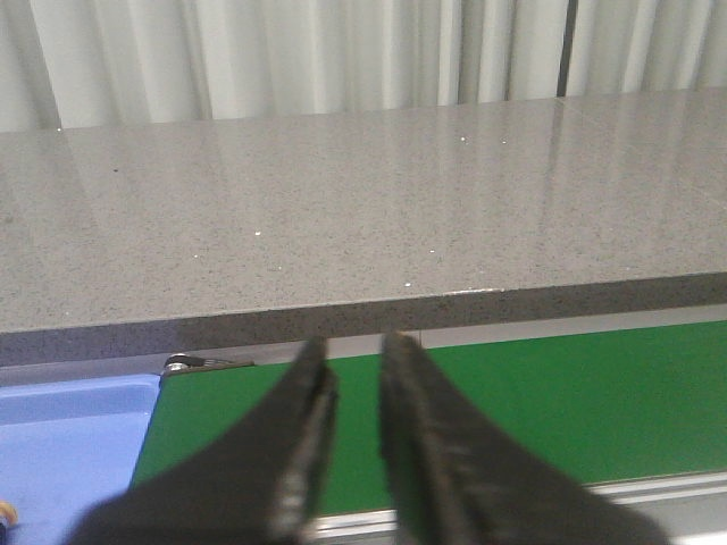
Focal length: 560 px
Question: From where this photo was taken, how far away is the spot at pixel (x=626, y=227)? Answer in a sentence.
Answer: In camera coordinates, the spot at pixel (x=626, y=227) has a depth of 62.0 cm.

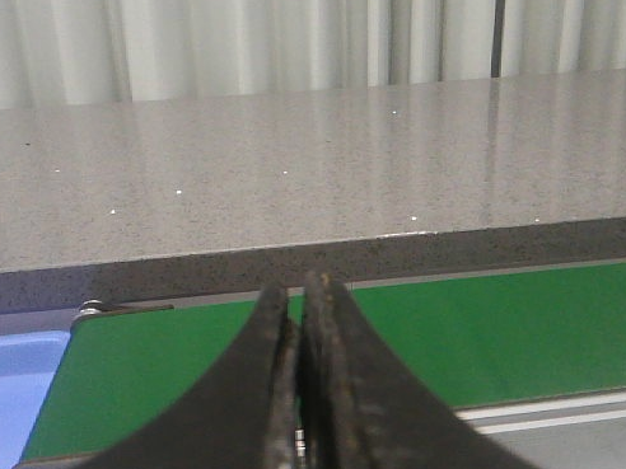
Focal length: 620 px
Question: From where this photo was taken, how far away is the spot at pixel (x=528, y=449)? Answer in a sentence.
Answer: In camera coordinates, the spot at pixel (x=528, y=449) has a depth of 45.8 cm.

